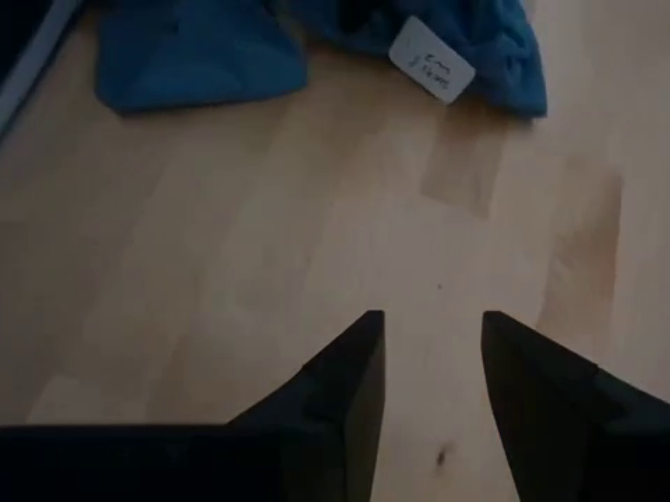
Determine the length of the white tag near (432, 63). Reply in plain English.
5.0 cm.
Determine the physical width of the white tag near (432, 63). Reply in plain English.
roughly 3.0 cm
What's the distance to the white tag near (432, 63) from the camera position? Reply in plain English.
About 26.4 cm from the camera.
